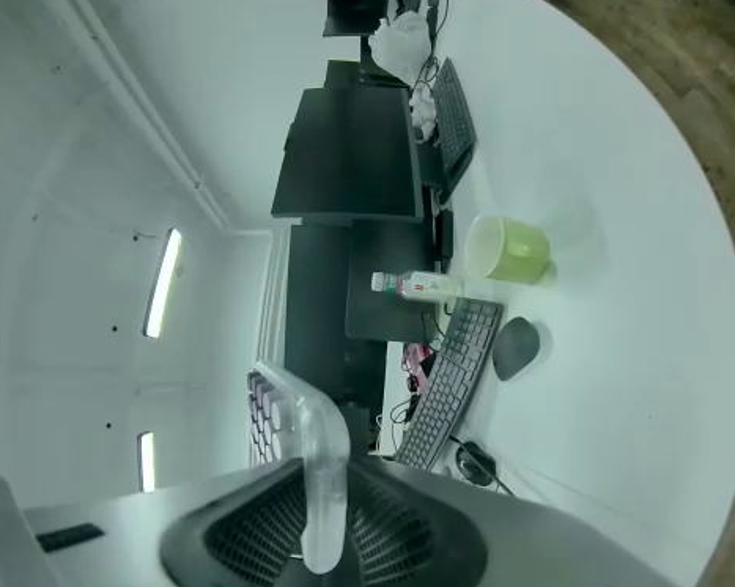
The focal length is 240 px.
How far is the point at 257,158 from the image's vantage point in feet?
7.741

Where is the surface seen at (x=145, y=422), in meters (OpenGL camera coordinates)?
(-2.596, -1.415, -1.777)

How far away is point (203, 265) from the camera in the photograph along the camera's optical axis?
3.107 m

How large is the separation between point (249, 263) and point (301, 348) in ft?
9.491

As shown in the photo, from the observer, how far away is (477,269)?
0.330 meters

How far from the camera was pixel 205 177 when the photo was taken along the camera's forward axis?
250.1 cm

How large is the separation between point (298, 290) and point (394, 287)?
0.387 metres

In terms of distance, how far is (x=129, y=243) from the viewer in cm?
184.7

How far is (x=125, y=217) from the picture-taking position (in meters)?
1.756

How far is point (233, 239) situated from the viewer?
10.766ft

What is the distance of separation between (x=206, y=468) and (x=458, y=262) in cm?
382.0

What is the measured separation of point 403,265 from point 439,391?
1.087 ft

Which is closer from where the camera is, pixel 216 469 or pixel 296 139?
pixel 296 139

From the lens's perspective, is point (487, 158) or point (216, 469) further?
point (216, 469)

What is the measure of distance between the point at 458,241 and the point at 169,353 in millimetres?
3391

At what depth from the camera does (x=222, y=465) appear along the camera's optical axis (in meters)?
2.301

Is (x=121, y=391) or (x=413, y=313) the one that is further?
(x=121, y=391)

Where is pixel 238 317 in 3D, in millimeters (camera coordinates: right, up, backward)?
(-1772, -281, -2961)

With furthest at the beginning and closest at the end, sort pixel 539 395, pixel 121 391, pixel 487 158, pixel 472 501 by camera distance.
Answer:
pixel 121 391, pixel 487 158, pixel 539 395, pixel 472 501

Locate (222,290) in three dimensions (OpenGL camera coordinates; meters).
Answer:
(-2.062, 0.109, -3.047)

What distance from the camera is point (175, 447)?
2.151m

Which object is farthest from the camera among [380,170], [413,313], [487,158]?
[413,313]

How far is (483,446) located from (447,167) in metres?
0.613
